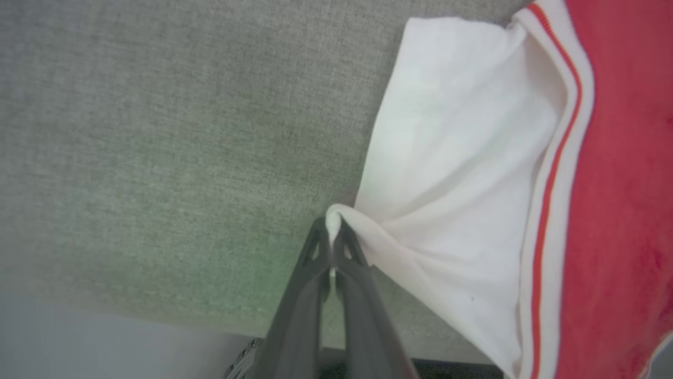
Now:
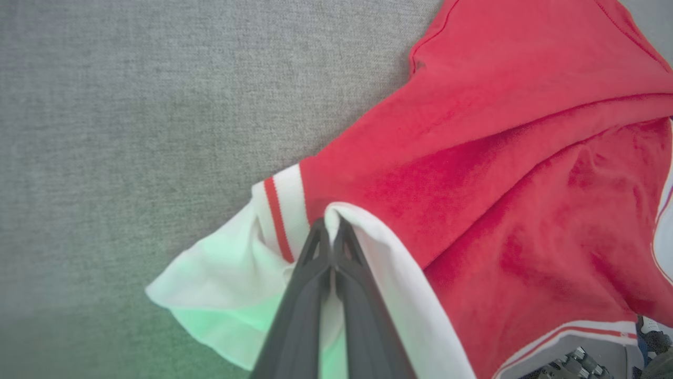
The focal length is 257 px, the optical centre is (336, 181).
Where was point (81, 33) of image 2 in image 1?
out of view
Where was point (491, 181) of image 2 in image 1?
out of view
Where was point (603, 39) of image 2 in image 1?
out of view
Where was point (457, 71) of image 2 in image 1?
out of view
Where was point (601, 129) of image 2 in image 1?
out of view
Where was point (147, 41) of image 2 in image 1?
out of view
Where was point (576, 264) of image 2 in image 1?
out of view
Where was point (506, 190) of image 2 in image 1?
out of view
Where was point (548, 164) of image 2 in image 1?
out of view
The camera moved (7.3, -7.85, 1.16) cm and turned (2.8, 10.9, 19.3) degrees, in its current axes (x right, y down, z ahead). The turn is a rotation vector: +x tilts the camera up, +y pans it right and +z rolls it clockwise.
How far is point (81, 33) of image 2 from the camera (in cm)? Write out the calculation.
Same point in image 1: out of view, so can't triangulate
Depth ≈ 9.1 cm
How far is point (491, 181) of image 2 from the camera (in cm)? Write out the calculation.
Same point in image 1: out of view, so can't triangulate
Depth ≈ 11.8 cm
